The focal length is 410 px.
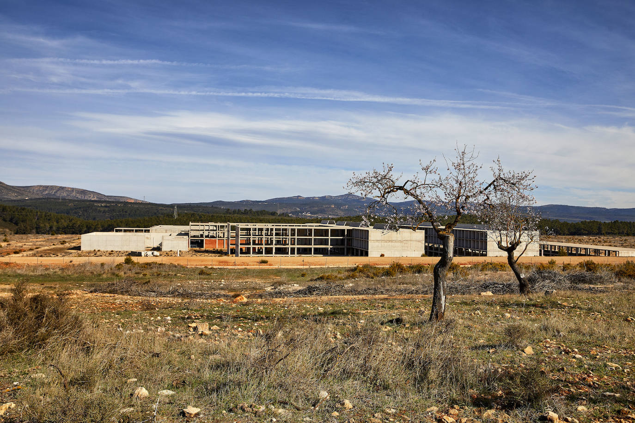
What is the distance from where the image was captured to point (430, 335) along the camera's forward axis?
890 cm

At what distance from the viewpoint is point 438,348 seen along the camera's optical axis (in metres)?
7.83

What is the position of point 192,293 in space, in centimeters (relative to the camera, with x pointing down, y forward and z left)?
(418, 2114, 643)

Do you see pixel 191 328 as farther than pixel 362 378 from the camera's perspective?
Yes

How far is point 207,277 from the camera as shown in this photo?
3512 centimetres

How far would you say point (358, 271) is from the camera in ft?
135

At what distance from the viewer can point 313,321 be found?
1152 centimetres

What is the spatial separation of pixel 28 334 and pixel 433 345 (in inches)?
320

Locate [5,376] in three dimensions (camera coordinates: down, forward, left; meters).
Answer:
(2.71, 6.78, 5.12)

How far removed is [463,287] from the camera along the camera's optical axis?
2116 cm

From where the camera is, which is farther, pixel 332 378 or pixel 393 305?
pixel 393 305

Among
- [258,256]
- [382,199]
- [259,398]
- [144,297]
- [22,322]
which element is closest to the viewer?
[259,398]

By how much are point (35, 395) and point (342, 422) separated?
13.4ft

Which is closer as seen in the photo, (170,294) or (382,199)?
(382,199)

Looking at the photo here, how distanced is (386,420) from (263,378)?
6.62 feet

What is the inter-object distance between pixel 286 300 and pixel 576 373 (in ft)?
40.7

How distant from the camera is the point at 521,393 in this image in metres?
6.22

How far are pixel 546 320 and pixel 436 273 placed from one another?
3205mm

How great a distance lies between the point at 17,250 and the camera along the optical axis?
6894 cm

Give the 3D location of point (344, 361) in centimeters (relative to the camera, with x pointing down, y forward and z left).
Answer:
(260, 716, -48)

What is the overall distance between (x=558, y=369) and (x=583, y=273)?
19713mm

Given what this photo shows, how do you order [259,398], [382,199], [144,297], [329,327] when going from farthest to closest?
[144,297]
[382,199]
[329,327]
[259,398]

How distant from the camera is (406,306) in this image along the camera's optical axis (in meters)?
15.4
